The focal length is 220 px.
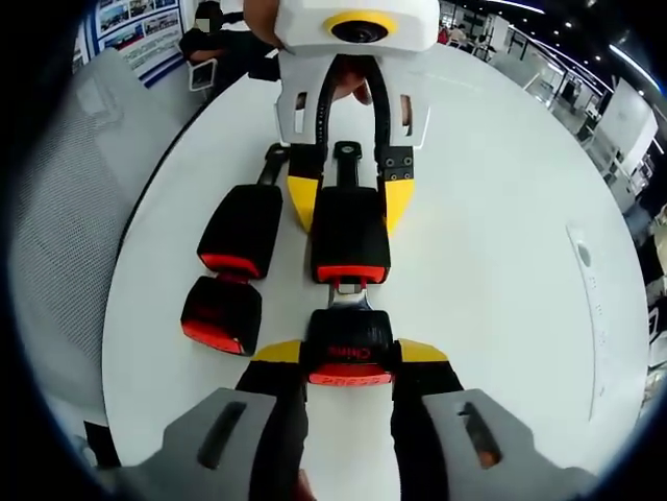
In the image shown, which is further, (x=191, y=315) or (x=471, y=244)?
(x=471, y=244)

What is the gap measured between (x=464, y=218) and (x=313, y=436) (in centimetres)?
23.2

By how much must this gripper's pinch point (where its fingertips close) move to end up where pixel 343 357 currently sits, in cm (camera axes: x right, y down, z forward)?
(-0.2, -0.4, -1.5)

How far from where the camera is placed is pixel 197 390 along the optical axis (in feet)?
0.381

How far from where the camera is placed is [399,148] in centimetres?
12.7

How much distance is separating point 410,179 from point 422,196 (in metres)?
0.078

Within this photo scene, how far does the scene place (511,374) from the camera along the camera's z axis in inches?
4.98

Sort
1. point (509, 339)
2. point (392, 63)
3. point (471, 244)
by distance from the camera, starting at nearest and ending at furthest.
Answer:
point (392, 63) → point (509, 339) → point (471, 244)

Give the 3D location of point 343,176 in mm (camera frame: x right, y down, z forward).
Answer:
(3, -66, 192)

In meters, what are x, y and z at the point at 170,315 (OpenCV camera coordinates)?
(-0.144, 0.055, 0.141)

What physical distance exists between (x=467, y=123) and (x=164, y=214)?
470 millimetres

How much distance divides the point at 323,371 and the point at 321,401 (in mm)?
38

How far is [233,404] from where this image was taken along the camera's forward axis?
5.3 cm

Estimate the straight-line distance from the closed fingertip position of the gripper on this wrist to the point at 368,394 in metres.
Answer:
0.038

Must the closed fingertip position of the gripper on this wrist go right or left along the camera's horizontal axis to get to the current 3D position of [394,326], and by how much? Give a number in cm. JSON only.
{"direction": "right", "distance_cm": 3.5}

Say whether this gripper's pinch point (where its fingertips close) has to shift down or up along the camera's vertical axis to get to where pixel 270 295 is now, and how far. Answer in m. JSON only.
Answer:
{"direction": "up", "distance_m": 0.028}

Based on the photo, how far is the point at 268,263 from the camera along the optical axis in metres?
0.152

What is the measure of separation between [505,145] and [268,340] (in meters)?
0.452

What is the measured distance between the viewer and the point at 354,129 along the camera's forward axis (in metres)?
0.252

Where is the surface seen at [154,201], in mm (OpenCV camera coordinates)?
(-230, -60, 198)

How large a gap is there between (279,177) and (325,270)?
0.403 ft

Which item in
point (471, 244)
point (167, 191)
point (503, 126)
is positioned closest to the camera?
point (471, 244)

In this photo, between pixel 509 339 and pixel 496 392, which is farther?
pixel 509 339

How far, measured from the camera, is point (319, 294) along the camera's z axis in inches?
6.24

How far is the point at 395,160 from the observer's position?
0.131m

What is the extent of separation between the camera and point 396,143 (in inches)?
4.87

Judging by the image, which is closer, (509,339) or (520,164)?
(509,339)
